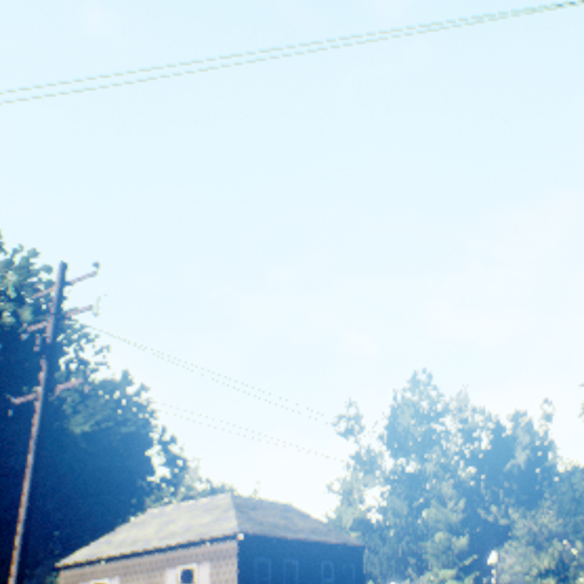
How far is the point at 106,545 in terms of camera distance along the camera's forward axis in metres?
32.9

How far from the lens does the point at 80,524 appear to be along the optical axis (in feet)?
185

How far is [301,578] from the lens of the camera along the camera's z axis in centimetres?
3057

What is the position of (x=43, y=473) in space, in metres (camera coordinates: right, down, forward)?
(-18.45, 14.12, 55.63)

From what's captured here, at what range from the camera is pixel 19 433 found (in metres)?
54.0

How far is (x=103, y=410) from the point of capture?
163 feet

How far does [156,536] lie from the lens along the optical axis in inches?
1227

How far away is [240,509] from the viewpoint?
3072cm

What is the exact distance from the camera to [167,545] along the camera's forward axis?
2976cm

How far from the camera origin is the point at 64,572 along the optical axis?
33077 millimetres

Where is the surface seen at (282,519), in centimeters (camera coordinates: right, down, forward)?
(-16, 1087, 3233)

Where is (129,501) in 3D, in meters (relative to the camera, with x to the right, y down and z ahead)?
(-12.35, 16.83, 56.57)
